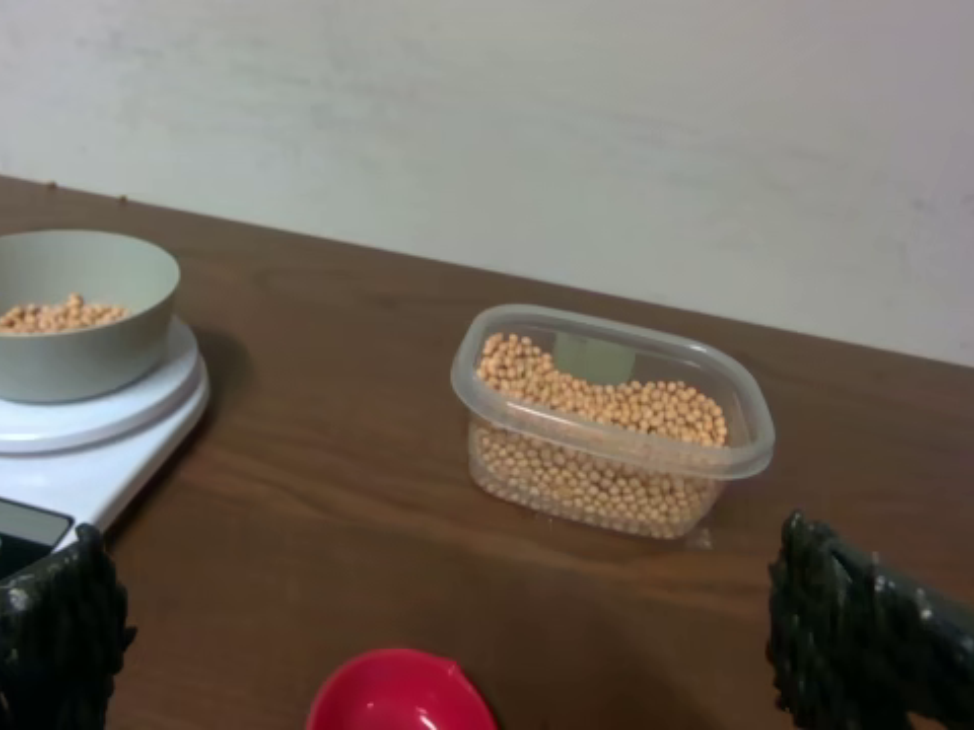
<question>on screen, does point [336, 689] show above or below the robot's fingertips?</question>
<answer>below</answer>
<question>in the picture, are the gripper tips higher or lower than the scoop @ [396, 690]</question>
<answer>higher</answer>
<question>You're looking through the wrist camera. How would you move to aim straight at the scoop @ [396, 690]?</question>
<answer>1.4cm left and 12.9cm down</answer>
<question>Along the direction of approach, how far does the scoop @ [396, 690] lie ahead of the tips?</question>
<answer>about 8.9cm</answer>
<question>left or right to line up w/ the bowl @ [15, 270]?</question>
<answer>left</answer>
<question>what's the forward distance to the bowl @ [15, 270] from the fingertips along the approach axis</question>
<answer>about 27.2cm</answer>
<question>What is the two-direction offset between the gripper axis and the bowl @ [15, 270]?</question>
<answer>23.1cm left and 3.2cm down</answer>
